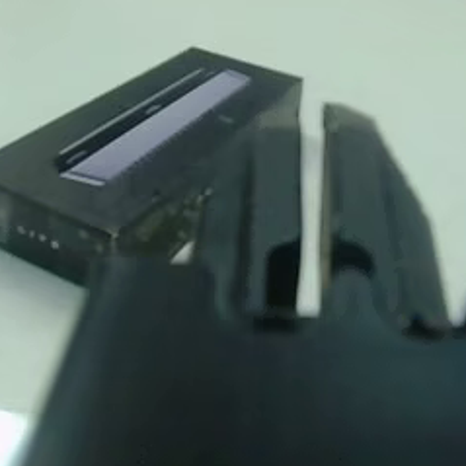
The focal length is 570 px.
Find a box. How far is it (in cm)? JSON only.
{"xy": [116, 178], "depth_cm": 16.9}
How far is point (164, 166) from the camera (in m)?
0.177
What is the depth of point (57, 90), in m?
0.259
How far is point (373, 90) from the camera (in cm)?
28.8
